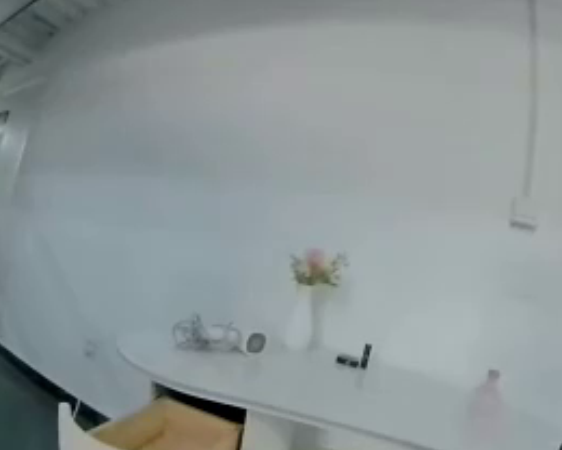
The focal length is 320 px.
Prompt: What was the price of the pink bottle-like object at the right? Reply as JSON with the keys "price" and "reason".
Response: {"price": null, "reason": "The photo doesn't show what it cost, so I can't tell."}

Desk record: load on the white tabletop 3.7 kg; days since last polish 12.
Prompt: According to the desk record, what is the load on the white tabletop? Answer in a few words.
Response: 3.7 kg

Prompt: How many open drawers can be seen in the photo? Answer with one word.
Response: One

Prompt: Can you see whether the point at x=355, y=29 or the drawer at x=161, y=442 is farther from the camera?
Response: point at x=355, y=29

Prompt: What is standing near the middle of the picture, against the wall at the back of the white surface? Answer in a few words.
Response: A white vase of flowers

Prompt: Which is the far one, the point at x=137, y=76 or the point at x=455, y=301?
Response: point at x=137, y=76

